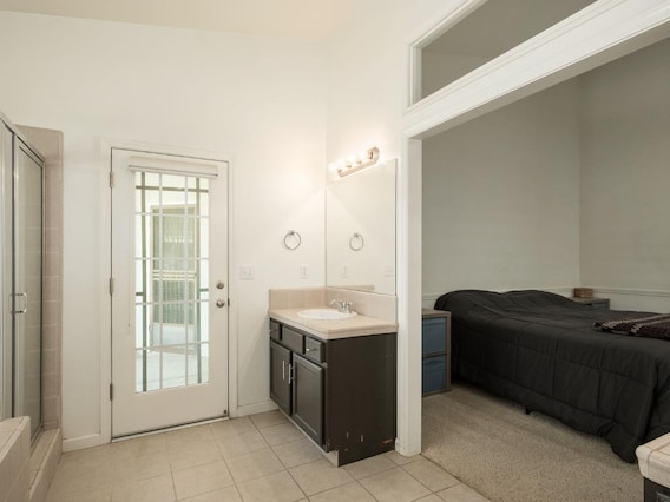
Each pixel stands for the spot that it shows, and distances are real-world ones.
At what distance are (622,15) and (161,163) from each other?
273 cm

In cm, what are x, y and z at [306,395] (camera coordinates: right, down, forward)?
(-19, 93, 257)

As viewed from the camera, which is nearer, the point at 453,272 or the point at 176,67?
the point at 176,67

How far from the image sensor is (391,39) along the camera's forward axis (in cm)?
266

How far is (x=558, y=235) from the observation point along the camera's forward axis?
5143 mm

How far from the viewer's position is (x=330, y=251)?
3.39m

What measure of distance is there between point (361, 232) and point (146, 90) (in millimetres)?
1869

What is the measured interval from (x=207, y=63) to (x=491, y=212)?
340 cm

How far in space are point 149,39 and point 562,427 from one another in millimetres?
4112

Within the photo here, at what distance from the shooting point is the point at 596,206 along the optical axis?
5.14 meters

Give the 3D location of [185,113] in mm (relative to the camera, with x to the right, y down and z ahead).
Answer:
(-1125, -1035, 3003)

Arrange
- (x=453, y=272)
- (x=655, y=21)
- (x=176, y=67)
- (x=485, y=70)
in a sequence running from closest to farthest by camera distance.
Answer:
1. (x=655, y=21)
2. (x=485, y=70)
3. (x=176, y=67)
4. (x=453, y=272)

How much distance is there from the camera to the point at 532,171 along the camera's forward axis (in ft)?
16.3

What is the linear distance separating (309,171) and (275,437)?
6.90 feet

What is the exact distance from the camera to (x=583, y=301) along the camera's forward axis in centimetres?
500

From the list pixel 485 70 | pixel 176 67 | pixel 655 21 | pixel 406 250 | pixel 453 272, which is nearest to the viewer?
pixel 655 21

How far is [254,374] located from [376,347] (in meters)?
1.22

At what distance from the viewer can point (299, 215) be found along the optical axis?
11.1 ft

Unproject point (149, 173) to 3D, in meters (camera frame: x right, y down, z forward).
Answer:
(-1.34, -0.56, 2.88)

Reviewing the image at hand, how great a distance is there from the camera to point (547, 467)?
7.63 ft

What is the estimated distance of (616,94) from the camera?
4.94m

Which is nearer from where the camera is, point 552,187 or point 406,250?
point 406,250
